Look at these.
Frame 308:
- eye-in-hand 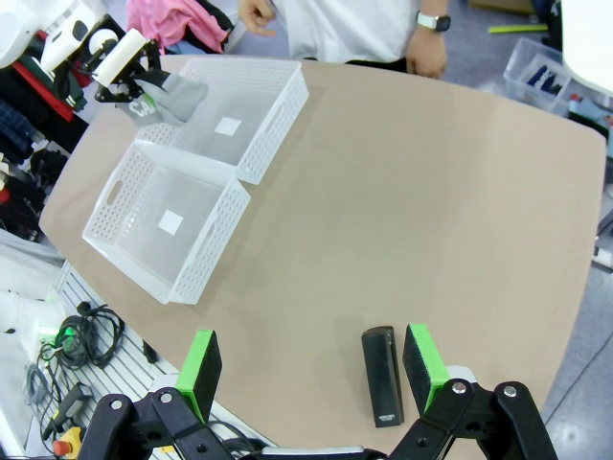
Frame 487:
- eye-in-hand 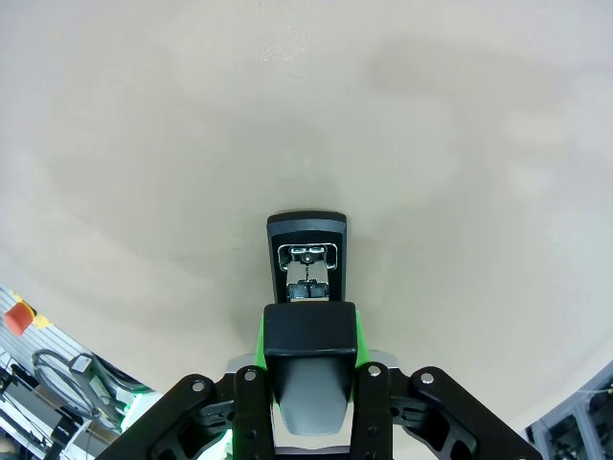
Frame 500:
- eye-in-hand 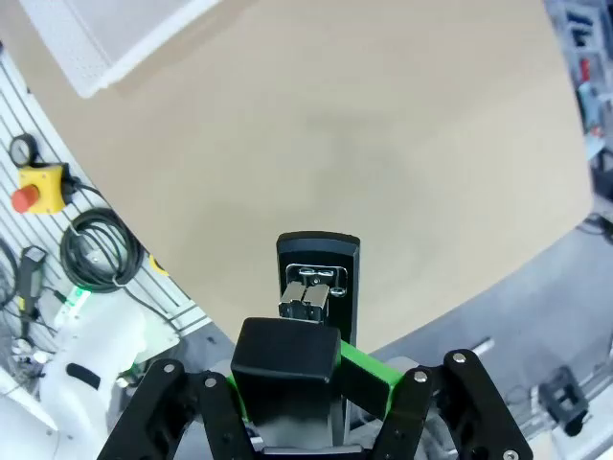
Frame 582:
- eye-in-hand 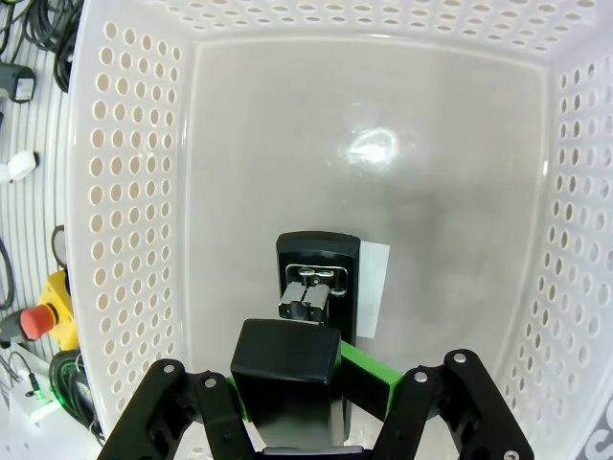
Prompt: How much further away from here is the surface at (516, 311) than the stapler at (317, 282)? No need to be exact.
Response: approximately 3cm

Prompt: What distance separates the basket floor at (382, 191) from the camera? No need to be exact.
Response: approximately 16cm

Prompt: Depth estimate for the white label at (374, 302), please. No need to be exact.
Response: approximately 17cm

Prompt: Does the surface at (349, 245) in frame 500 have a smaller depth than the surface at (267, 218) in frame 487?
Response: yes

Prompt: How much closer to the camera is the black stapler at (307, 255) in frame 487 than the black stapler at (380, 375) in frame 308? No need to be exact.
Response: 22cm

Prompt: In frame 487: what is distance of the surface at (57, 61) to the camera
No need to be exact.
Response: approximately 12cm

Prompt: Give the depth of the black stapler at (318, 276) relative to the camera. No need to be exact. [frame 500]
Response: approximately 13cm

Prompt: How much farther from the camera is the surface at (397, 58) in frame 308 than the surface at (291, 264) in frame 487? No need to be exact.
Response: 52cm

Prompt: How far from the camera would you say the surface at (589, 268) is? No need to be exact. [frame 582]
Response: approximately 10cm

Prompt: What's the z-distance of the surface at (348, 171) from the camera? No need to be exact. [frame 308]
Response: approximately 51cm

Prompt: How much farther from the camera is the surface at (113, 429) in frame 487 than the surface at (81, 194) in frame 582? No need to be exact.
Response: 48cm

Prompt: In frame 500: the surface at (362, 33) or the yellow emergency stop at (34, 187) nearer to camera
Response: the surface at (362, 33)

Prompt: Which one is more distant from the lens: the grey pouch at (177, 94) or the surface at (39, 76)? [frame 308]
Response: the surface at (39, 76)

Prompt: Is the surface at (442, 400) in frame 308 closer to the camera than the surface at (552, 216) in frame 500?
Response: yes

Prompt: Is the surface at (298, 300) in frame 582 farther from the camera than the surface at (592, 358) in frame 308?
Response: no

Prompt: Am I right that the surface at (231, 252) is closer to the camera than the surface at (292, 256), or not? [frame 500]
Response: no

